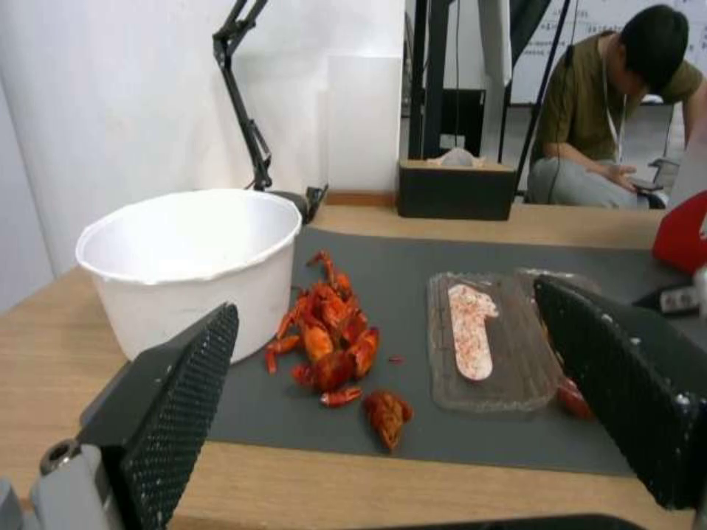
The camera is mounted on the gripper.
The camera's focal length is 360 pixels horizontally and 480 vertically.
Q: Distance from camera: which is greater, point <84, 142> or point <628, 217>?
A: Point <84, 142>.
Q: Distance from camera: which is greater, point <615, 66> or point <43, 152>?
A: Point <615, 66>.
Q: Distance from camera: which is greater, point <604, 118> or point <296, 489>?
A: Point <604, 118>.
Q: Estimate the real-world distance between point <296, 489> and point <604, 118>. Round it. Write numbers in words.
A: One hundred eighty-six centimetres.
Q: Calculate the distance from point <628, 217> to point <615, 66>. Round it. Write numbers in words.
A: One hundred three centimetres.
